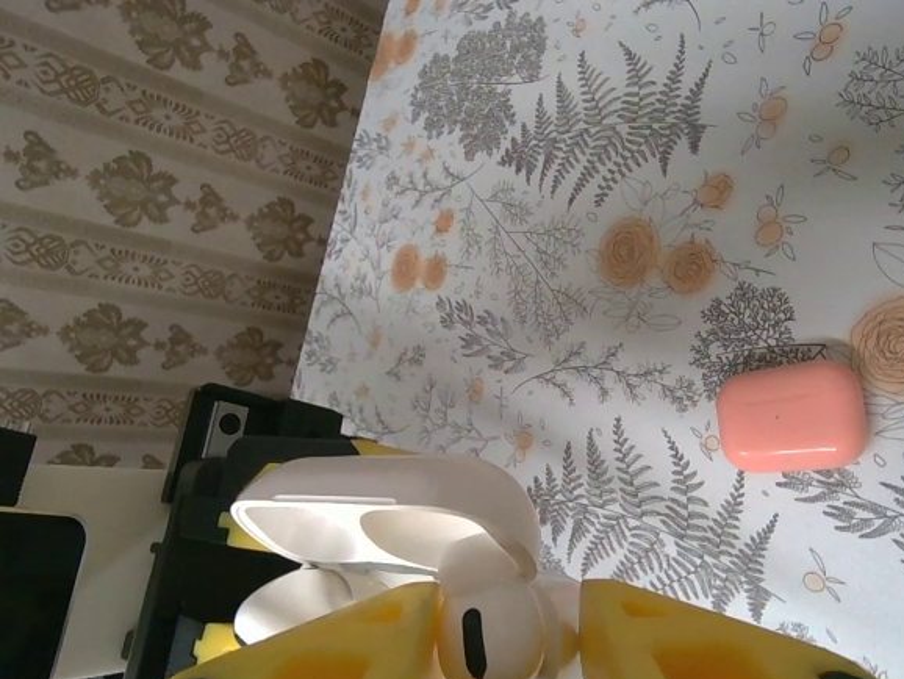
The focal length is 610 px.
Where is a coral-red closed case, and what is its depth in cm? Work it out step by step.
Location: (790, 416)
Opposite edges: (718, 423), (864, 411)
Apparent size = sqrt((864 - 718)**2 + (423 - 411)**2) = 146 px
Actual size ~ 5.8 cm
Depth = focal length * actual size / apparent size = 610 * 5.8 / 146 = 24.2 cm
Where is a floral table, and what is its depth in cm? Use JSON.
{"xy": [659, 172], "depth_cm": 33.3}
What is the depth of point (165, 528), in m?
0.163
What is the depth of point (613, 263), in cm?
34.8
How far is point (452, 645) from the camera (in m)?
0.080
